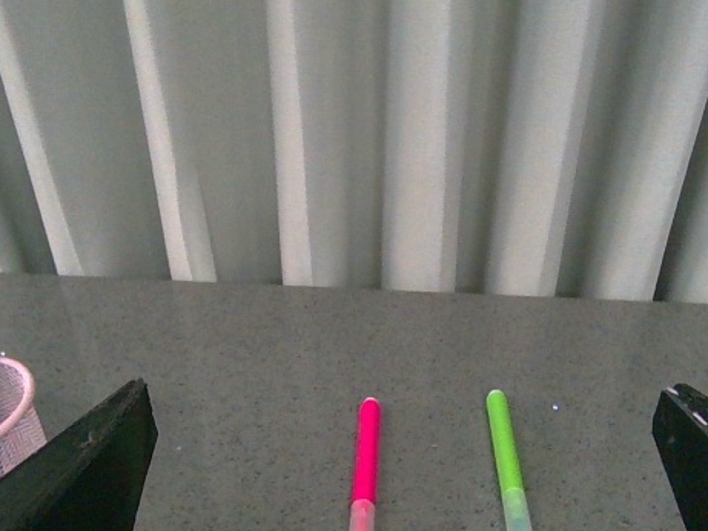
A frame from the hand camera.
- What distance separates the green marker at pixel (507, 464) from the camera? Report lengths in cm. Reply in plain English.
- The green marker at pixel (507, 464) has a depth from the camera of 42.0cm.
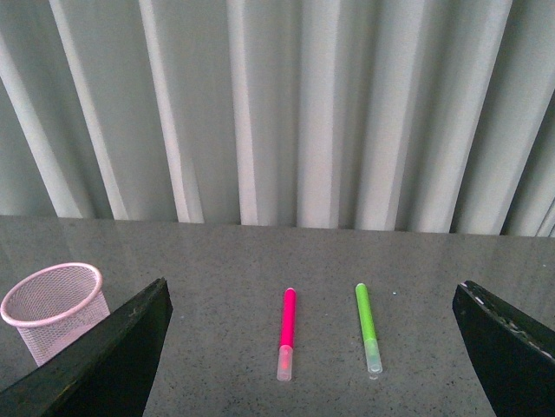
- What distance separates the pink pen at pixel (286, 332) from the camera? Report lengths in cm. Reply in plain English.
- The pink pen at pixel (286, 332) has a depth from the camera of 41.5cm.
